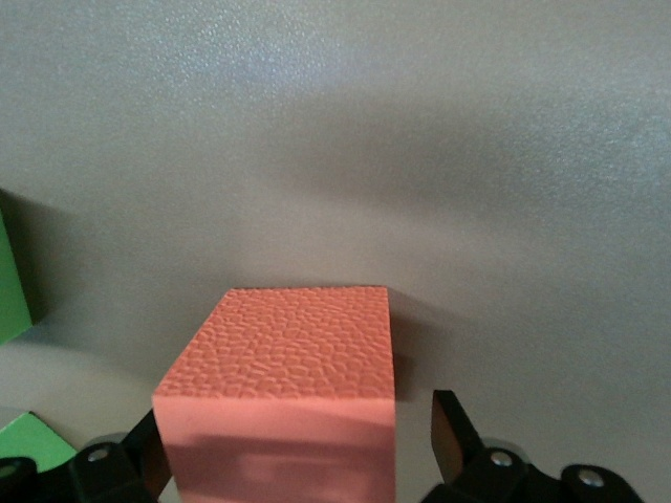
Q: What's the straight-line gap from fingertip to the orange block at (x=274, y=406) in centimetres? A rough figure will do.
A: roughly 7 centimeters
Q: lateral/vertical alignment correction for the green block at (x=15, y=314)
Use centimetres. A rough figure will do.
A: 12 centimeters left and 4 centimeters up
